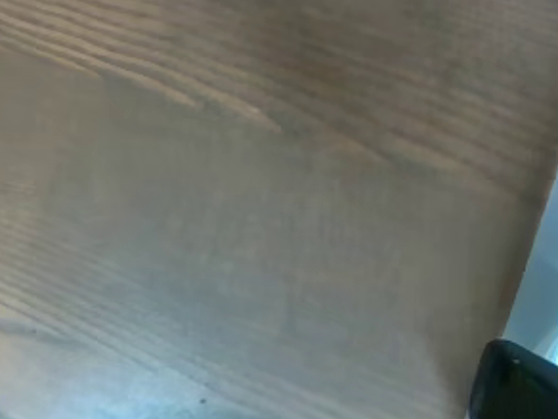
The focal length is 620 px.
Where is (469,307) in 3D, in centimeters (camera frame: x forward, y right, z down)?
(43.4, 11.8, 6.1)

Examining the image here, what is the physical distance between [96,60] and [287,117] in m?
0.146

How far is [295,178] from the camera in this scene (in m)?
0.436

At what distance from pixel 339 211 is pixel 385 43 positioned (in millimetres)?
125

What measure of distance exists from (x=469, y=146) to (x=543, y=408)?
1.228 feet

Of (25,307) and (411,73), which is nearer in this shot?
(25,307)

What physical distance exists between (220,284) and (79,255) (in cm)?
10.0

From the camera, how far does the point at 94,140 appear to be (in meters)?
0.429

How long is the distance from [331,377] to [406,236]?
0.343 feet

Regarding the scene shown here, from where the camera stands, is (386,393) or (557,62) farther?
(557,62)

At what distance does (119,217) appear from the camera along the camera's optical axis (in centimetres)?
42.5

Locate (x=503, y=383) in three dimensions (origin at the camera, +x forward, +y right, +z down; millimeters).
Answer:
(99, 32, 25)

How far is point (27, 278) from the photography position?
0.415 m

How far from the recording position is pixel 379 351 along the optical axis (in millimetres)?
427

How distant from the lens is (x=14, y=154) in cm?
42.4

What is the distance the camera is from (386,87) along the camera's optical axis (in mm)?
447

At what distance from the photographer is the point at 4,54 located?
43.2cm

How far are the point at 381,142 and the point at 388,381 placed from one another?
0.156 m

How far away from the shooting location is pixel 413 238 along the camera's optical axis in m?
0.437

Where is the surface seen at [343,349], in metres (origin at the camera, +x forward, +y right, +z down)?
(0.425, 0.038, 0.089)
